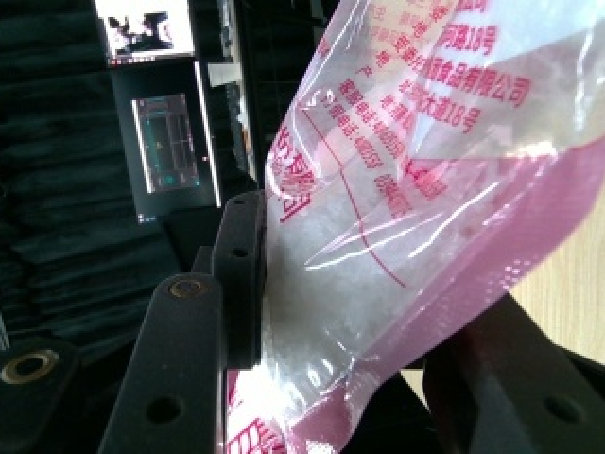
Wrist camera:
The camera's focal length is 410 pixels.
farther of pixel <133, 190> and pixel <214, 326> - Pixel <133, 190>.
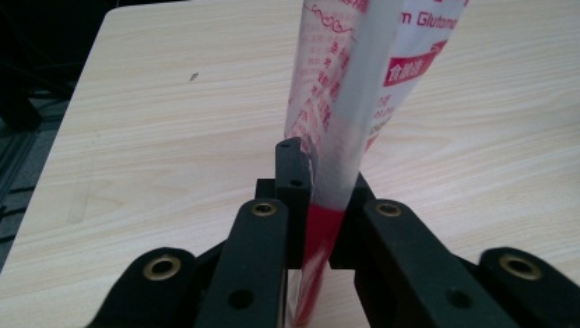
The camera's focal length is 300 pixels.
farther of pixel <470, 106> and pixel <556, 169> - Pixel <470, 106>.
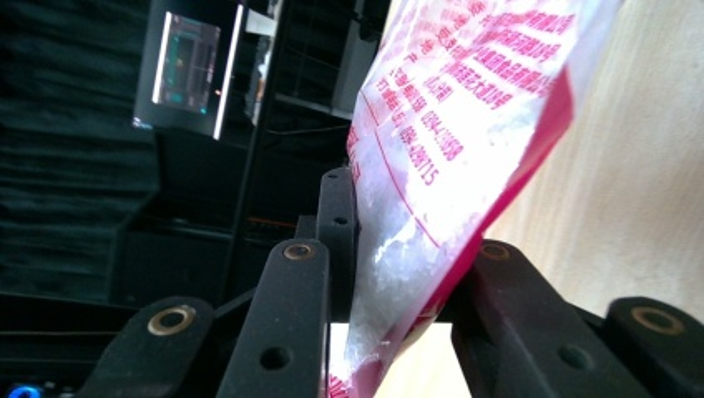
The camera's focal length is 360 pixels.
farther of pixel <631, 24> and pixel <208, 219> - Pixel <208, 219>.
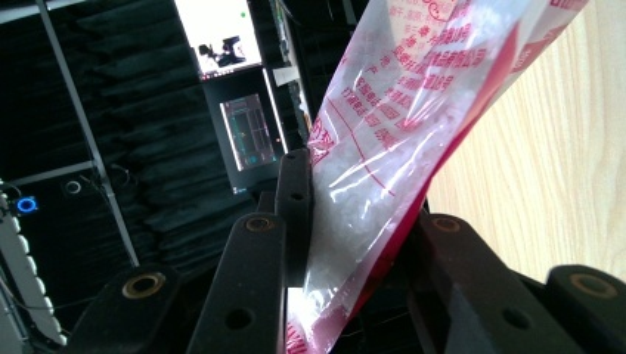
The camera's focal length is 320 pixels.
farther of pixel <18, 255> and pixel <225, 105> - Pixel <18, 255>.
